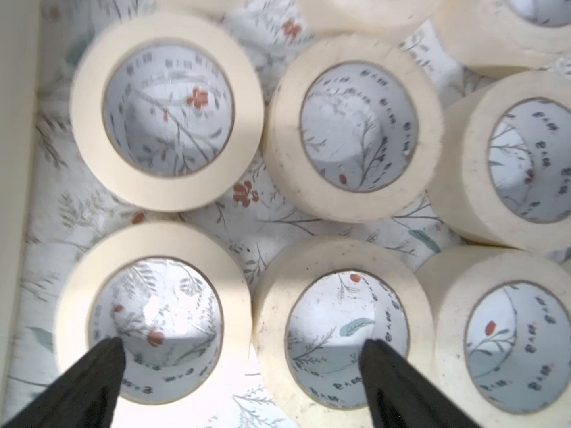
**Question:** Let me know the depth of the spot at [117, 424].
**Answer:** ~6.1 in.

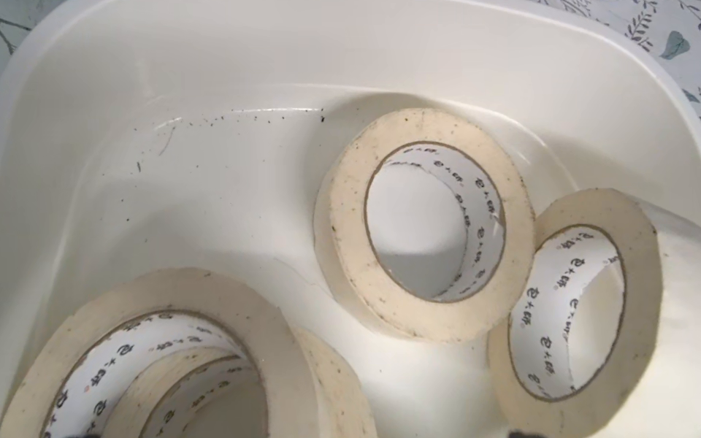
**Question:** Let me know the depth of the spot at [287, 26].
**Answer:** ~9.1 in.

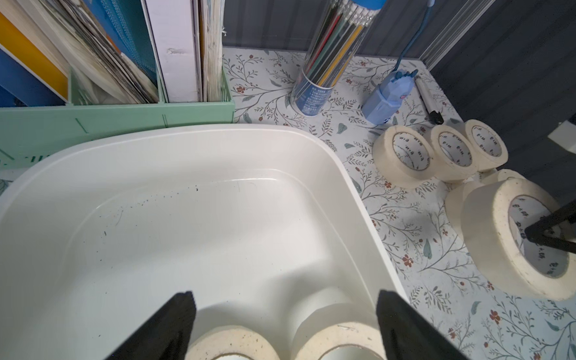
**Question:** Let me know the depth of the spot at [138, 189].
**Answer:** ~10.4 in.

